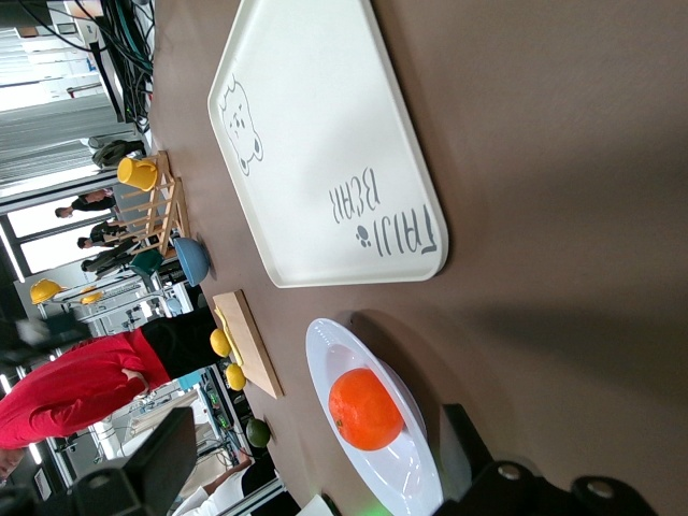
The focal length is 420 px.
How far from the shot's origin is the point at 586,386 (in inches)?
8.24

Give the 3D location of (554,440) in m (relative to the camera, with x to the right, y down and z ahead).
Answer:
(0.121, 0.106, 0.242)

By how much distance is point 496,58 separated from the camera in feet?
0.619

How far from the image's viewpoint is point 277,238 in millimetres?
529

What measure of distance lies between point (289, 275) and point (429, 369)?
25.5 cm

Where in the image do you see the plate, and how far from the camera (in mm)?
[323,355], 454 mm

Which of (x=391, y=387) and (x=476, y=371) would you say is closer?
(x=476, y=371)

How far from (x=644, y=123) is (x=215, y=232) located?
0.832m

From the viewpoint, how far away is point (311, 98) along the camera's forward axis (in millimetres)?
337

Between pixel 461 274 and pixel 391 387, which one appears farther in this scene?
pixel 391 387

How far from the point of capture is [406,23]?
0.227 m

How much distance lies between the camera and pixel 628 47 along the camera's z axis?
0.473 feet

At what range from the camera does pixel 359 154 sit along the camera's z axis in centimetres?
30.6

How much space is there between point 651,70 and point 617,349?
0.117 meters

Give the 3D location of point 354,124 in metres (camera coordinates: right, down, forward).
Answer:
(0.005, -0.097, 0.299)

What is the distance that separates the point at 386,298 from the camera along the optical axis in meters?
0.354

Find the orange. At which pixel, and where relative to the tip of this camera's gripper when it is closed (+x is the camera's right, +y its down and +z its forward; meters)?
[366, 407], offset (0.028, 0.070, 0.201)

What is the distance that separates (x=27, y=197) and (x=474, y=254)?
4.624ft

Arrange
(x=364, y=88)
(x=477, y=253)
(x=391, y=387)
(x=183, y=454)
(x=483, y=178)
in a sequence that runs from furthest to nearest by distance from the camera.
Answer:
(x=391, y=387) > (x=364, y=88) > (x=477, y=253) > (x=483, y=178) > (x=183, y=454)
